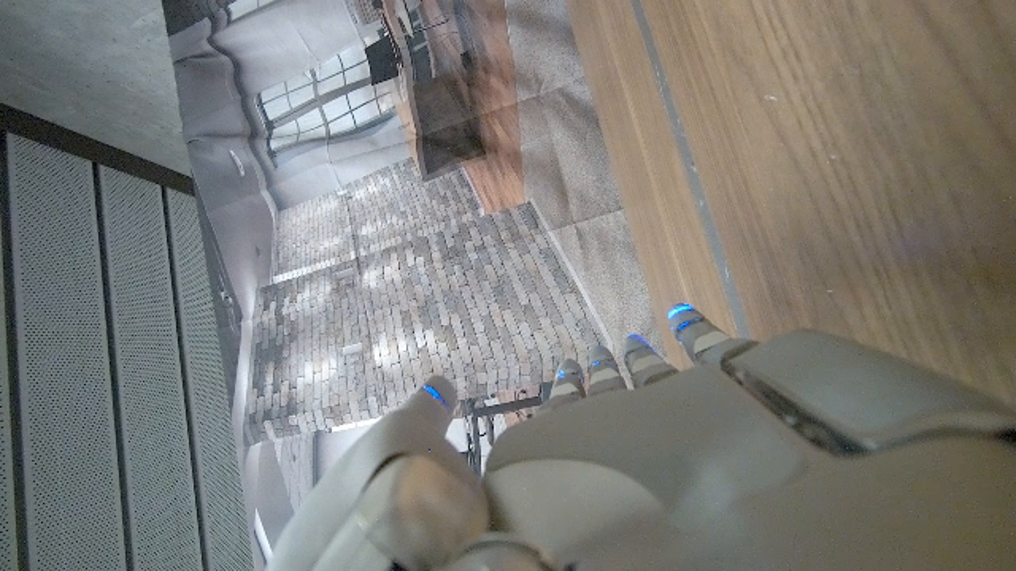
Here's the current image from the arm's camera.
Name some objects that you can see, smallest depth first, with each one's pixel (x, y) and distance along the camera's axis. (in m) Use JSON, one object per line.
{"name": "black monitor", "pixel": [383, 59], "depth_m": 0.665}
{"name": "window", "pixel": [337, 97], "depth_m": 0.681}
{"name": "grey perforated panel", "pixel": [161, 503], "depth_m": 1.127}
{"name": "grey perforated panel", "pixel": [221, 495], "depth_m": 1.279}

